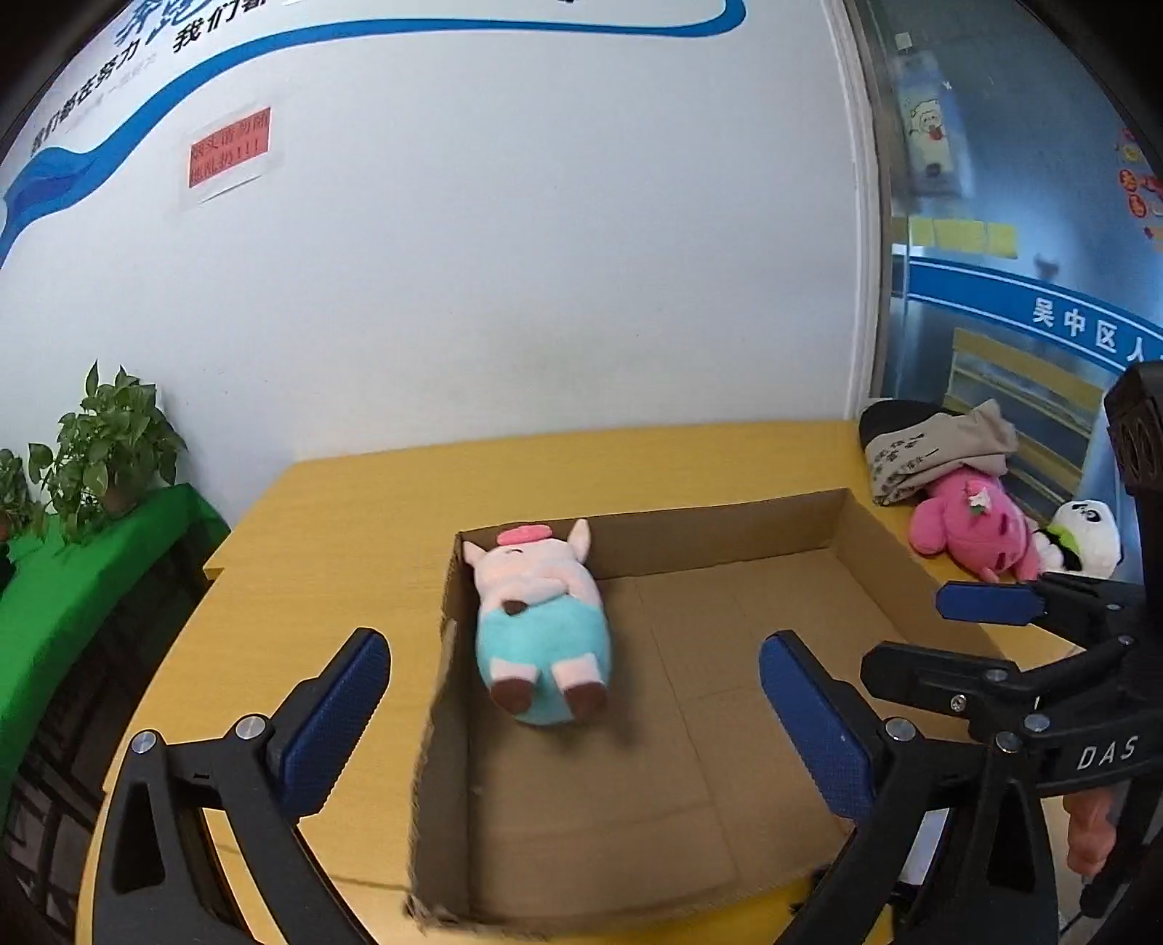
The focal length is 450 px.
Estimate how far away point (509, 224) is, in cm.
69.1
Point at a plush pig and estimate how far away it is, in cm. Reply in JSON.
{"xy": [543, 634], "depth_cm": 28.4}
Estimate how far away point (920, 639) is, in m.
0.329
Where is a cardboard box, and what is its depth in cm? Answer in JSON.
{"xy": [672, 805], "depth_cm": 25.0}
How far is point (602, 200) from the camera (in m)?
0.686
